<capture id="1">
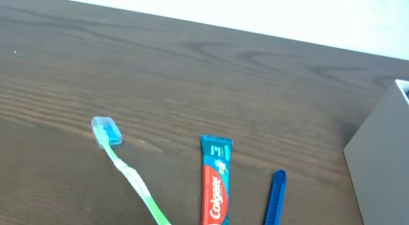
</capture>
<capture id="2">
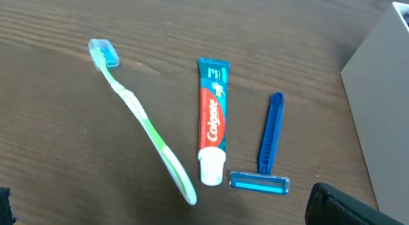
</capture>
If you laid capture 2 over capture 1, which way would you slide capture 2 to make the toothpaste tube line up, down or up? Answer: down
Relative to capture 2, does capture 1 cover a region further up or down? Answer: up
